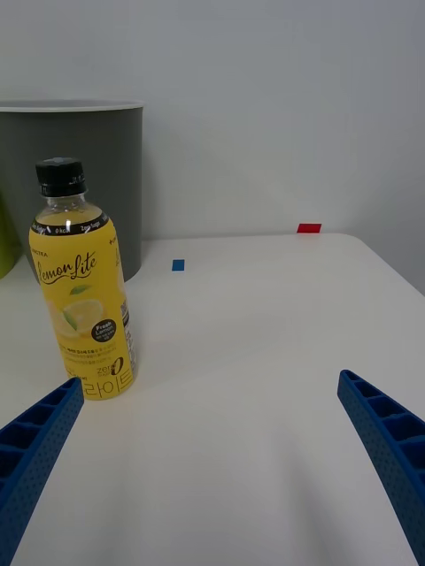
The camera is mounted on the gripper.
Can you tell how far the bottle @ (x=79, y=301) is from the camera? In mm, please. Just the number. 257
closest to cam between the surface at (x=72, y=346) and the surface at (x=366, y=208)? surface at (x=72, y=346)
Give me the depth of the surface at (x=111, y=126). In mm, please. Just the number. 374
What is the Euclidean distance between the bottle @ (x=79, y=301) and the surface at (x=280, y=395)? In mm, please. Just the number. 196
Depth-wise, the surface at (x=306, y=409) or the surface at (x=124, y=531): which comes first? surface at (x=124, y=531)
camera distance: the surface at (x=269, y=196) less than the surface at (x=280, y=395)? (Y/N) N.
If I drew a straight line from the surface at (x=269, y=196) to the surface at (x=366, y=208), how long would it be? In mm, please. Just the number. 184
